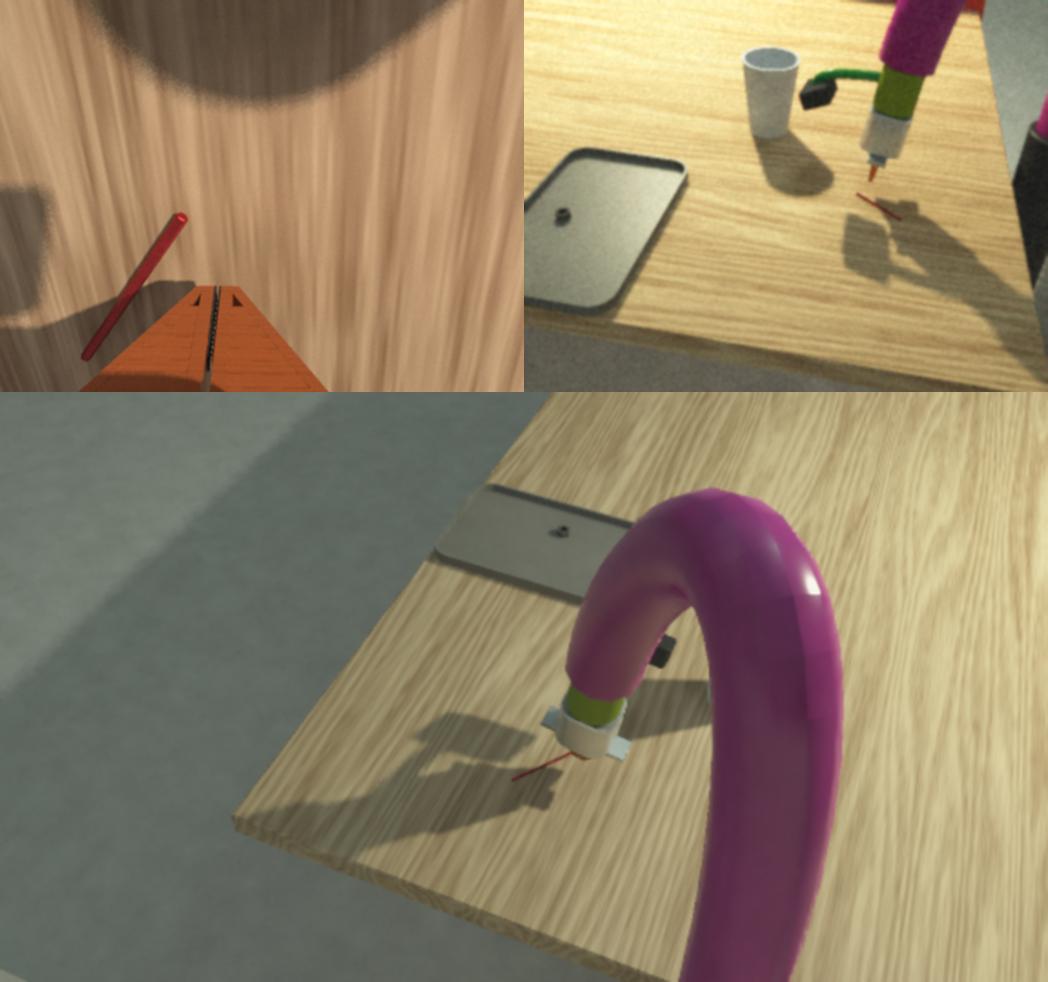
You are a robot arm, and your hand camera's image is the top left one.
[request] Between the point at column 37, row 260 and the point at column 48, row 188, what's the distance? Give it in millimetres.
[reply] 28 millimetres.
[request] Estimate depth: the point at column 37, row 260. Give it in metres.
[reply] 0.140 metres.
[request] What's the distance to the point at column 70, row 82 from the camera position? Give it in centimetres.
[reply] 11.2 centimetres.
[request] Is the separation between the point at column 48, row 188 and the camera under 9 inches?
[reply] Yes.
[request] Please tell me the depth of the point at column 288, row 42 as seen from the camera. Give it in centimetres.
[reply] 10.2 centimetres.
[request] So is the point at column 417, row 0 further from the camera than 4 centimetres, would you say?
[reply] Yes.
